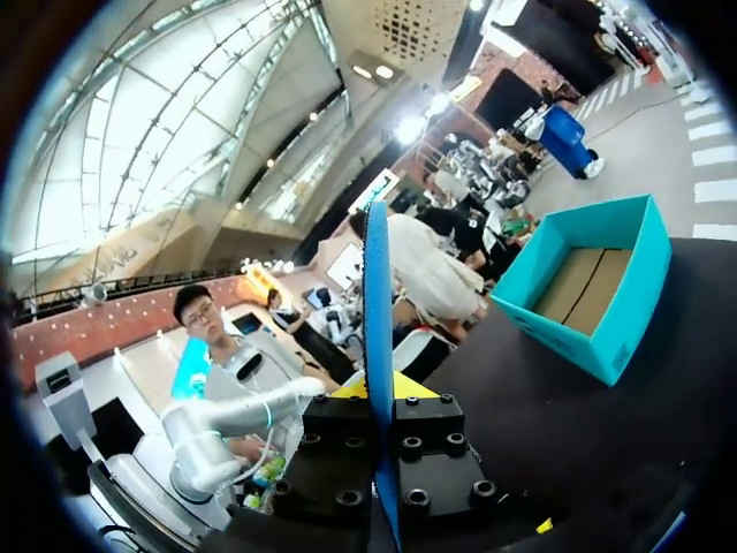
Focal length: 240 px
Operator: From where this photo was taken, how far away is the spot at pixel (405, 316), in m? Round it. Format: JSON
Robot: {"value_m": 2.63}
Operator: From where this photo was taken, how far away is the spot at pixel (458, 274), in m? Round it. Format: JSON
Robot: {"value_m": 1.54}
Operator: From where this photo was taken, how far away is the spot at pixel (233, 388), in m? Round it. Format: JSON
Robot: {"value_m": 0.74}
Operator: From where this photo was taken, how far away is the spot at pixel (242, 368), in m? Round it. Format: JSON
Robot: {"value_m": 0.78}
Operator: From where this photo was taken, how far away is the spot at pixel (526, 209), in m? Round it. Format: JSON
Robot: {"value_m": 3.12}
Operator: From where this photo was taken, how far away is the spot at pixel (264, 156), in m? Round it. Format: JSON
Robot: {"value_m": 4.67}
